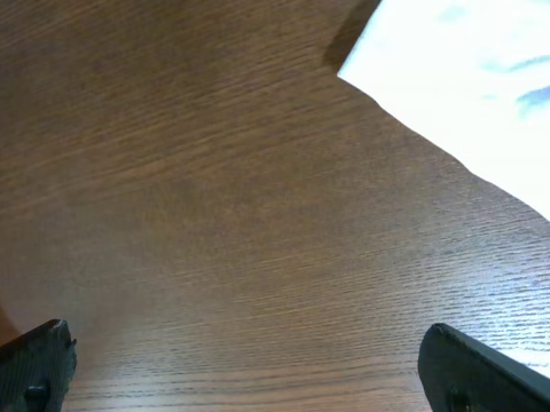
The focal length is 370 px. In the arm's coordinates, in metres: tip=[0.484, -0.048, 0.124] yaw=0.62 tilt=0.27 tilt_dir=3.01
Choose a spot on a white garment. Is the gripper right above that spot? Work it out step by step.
White garment: at (487, 70)
Going straight down, the gripper lands at: (292, 211)
Offset right in the picture ≈ 0.090 m
Offset up in the picture ≈ 0.076 m
Picture right, in the arm's axes = (cos(yaw), sin(yaw)) = (cos(0.62), sin(0.62)) = (0.814, 0.581)
Picture up, in the arm's axes = (-sin(yaw), cos(yaw)) = (-0.581, 0.814)
Move = offset right · picture right + offset up · picture up = 0.090 · (0.814, 0.581) + 0.076 · (-0.581, 0.814) = (0.029, 0.114) m
Target = tip + move = (0.484, -0.048) + (0.029, 0.114) = (0.513, 0.066) m
Distance to move = √(0.029² + 0.114²) = 0.118 m
Lined up (within 0.02 m)? 0.118 ≥ 0.02, so no
